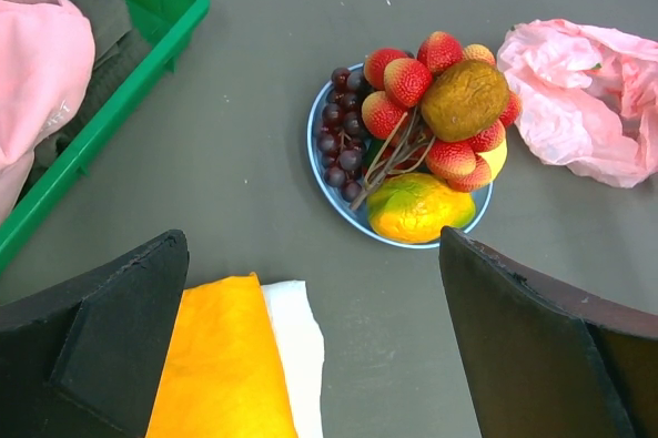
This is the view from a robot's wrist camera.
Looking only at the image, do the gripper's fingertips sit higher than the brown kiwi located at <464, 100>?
no
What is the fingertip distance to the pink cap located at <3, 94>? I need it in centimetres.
24.5 cm
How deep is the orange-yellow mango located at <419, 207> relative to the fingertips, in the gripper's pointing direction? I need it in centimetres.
13.6 cm
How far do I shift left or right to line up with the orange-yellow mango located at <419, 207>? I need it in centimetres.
right by 9.0 cm
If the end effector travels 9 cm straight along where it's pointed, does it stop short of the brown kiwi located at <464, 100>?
yes
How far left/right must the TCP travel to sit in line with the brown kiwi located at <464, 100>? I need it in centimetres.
right by 11.1 cm
